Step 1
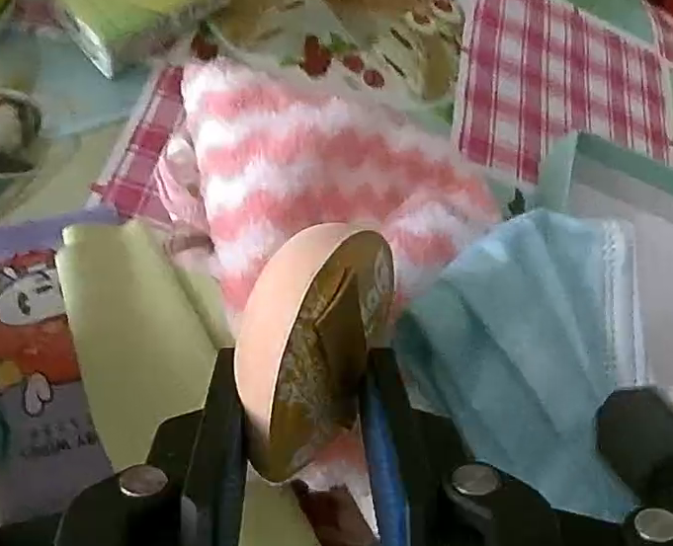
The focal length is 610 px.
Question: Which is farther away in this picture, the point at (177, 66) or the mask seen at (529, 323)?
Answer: the point at (177, 66)

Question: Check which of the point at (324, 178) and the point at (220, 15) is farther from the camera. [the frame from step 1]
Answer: the point at (220, 15)

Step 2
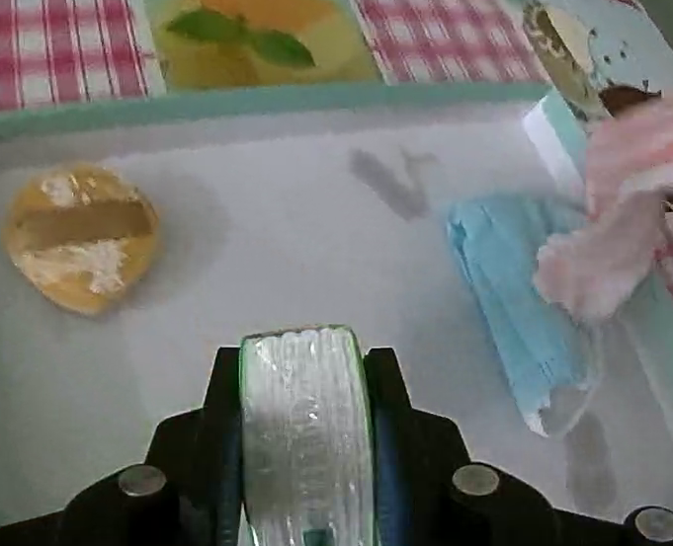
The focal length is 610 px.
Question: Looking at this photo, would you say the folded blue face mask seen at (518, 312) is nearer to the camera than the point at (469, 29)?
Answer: yes

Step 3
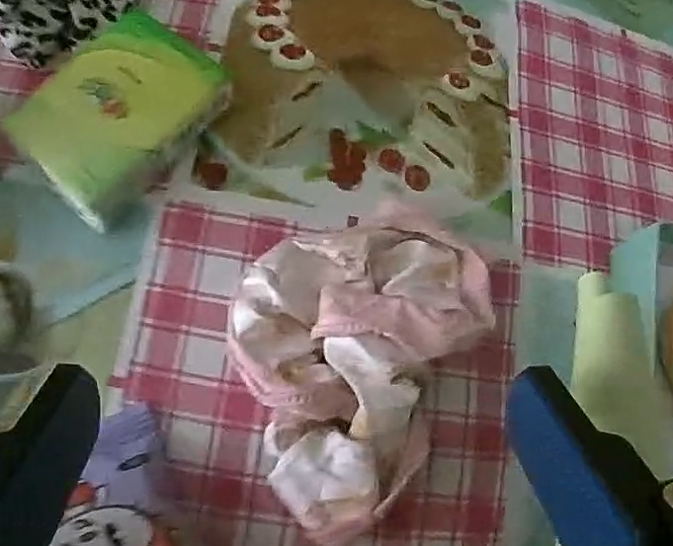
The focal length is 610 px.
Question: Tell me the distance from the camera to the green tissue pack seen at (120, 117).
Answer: approx. 0.170 metres

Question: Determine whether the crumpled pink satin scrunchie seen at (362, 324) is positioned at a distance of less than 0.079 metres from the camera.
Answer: no

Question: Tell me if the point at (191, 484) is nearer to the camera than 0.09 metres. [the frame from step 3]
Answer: no

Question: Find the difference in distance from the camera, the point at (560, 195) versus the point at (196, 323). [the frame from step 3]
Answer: approx. 0.038 metres

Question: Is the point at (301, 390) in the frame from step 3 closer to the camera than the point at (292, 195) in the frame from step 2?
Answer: yes

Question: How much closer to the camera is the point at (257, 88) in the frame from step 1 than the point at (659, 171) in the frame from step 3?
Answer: 0.067 metres

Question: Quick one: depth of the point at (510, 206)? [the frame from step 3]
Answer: approx. 0.212 metres

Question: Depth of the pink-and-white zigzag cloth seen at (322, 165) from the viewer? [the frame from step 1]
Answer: approx. 0.163 metres

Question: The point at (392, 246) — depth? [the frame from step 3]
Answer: approx. 0.185 metres

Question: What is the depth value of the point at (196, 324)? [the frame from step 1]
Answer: approx. 0.167 metres

